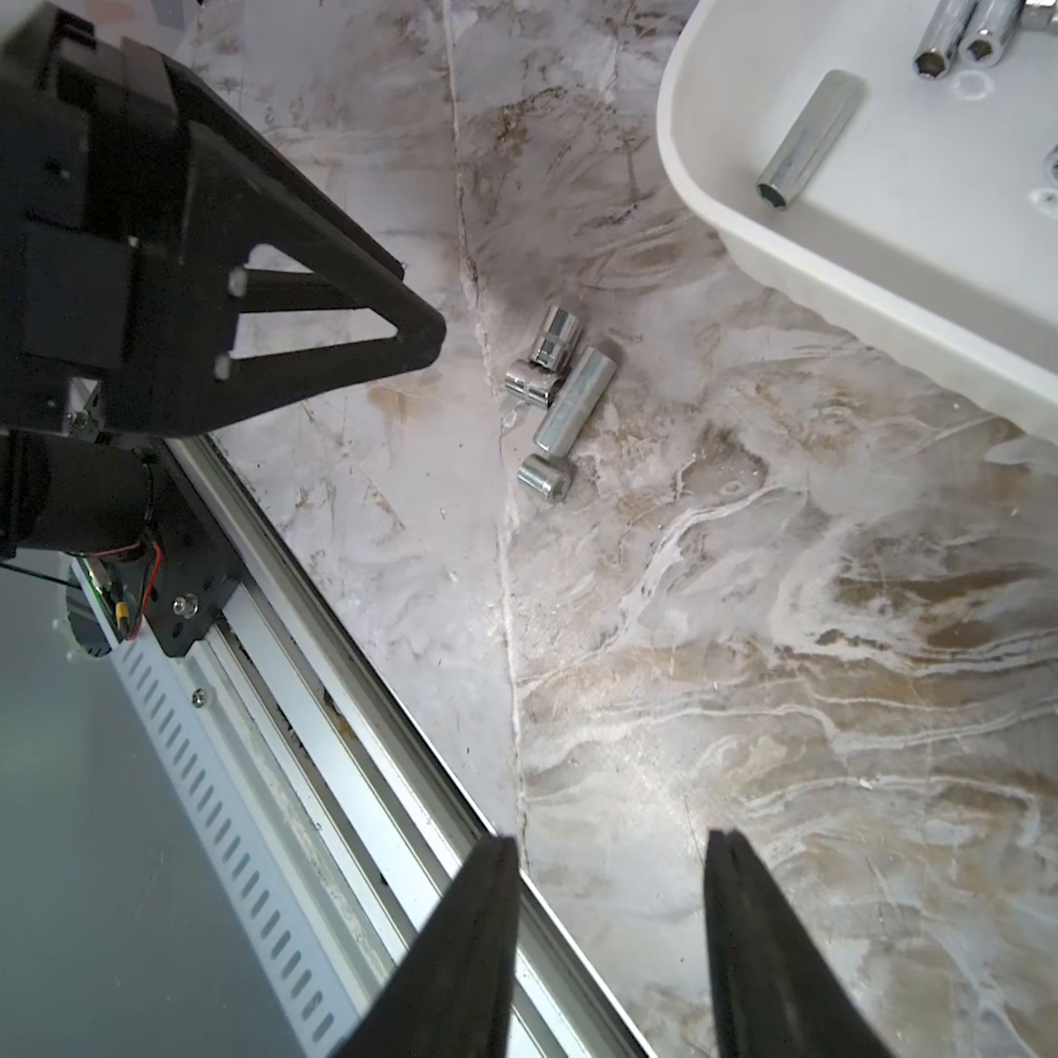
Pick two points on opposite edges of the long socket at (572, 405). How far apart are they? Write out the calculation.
True size ≈ 4.9 cm
Endpoints: (546, 453), (603, 353)
Size in the image = √((603 − 546)² + (453 − 353)²) = 115 px
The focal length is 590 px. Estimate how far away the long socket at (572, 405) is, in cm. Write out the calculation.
Depth = focal length × true size ÷ size in the image = 590 × 4.9 ÷ 115 = 25.1 cm
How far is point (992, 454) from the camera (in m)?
0.213
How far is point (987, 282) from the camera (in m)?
0.218
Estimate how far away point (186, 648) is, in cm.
35.7
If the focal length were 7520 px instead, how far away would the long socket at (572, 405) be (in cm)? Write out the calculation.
Depth = focal length × true size ÷ size in the image = 7520 × 4.9 ÷ 115 = 320.4 cm
